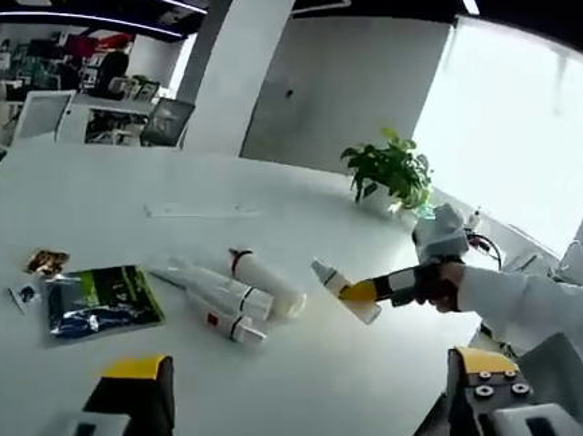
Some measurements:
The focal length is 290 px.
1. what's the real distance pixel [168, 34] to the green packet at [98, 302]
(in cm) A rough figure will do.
670 centimeters.
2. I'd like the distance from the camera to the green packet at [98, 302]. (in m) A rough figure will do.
0.28 meters.
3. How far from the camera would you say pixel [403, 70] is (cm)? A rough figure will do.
250 centimeters.
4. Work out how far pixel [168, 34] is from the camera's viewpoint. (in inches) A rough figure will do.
192 inches.
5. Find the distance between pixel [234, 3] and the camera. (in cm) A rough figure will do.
232 centimeters.
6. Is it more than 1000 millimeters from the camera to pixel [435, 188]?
Yes.
